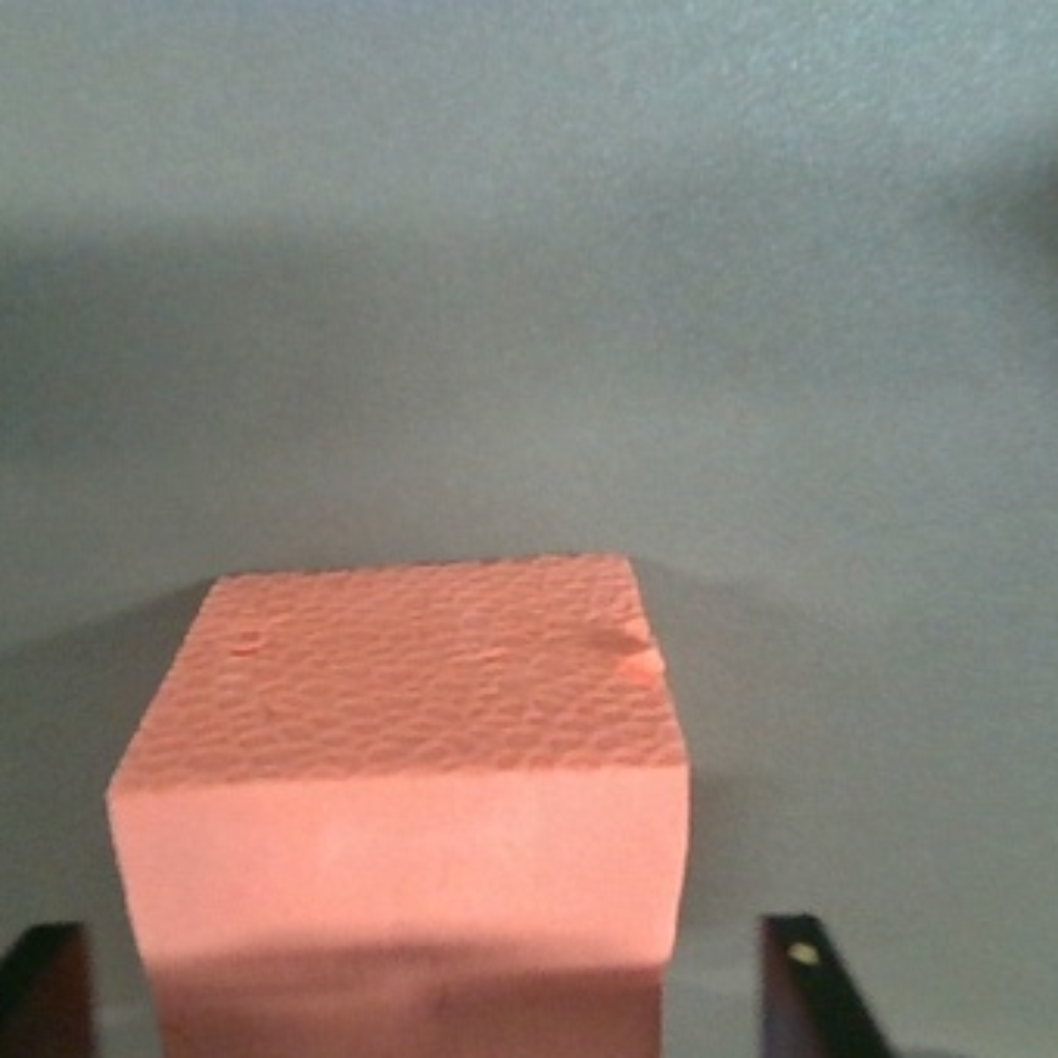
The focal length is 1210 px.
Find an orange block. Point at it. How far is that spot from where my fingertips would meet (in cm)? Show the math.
Where the fingertips would meet: at (428, 940), depth ≈ 16.4 cm
Orange block: at (399, 841), depth ≈ 11.9 cm
Ahead = object depth - fingertip depth = 11.9 - 16.4 = -4.5 cm
Right of the fingertips ≈ 0.0 cm
Down from the fingertips ≈ -2.6 cm
Straight-line distance = √(ahead² + right² + down²) = √((-4.5)² + 0.0² + (-2.6)²) = 5.2 cm
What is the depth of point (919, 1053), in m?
0.204
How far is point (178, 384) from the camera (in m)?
0.167
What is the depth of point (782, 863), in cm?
19.1
